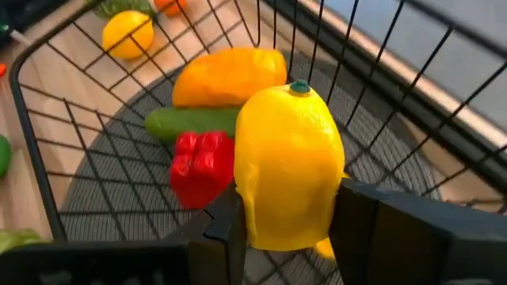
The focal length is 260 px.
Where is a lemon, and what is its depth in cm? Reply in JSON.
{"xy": [289, 157], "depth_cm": 8.1}
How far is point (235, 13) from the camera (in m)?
0.34
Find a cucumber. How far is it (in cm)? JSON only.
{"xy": [171, 121], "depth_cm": 24.7}
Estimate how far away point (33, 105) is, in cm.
35.6
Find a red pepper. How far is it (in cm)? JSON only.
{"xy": [201, 174], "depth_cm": 19.4}
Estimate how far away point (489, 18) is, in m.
0.26
